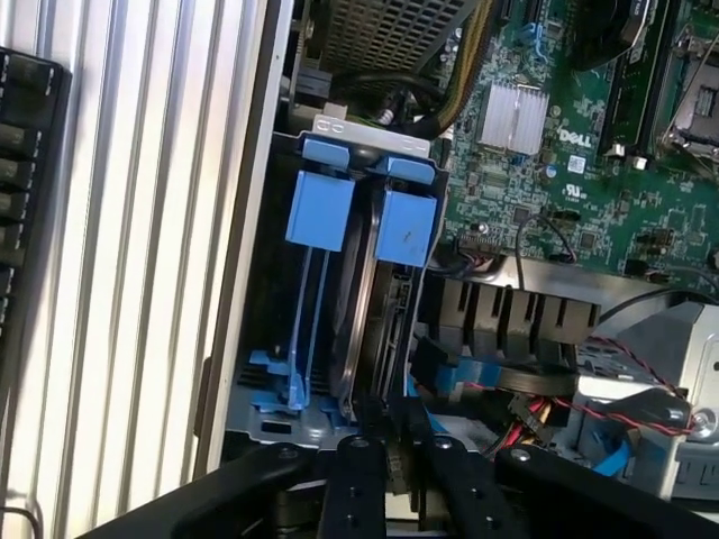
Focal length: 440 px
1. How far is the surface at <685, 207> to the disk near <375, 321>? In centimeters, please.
In the real scene, the surface at <685, 207> and the disk near <375, 321> are separated by 31.1 centimeters, point to point.
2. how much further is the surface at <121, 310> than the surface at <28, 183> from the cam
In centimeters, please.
Along the depth axis, the surface at <121, 310> lies beyond the surface at <28, 183> by 4.5 centimeters.
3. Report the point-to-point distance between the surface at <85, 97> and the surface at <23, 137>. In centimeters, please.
The distance from the surface at <85, 97> to the surface at <23, 137> is 5.4 centimeters.
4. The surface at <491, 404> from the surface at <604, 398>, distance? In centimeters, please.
The real-world distance between the surface at <491, 404> and the surface at <604, 398> is approximately 7.9 centimeters.
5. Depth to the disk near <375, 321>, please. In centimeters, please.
Relative to the camera, the disk near <375, 321> sits at a depth of 17.9 centimeters.
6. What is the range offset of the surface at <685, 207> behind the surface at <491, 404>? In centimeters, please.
Relative to the camera, the surface at <685, 207> is deeper than the surface at <491, 404> by 11.2 centimeters.
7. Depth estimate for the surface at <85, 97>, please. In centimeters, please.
Seen from the camera, the surface at <85, 97> lies at a depth of 28.8 centimeters.
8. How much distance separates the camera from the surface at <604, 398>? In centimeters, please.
From the lens, the surface at <604, 398> is about 25.9 centimeters away.
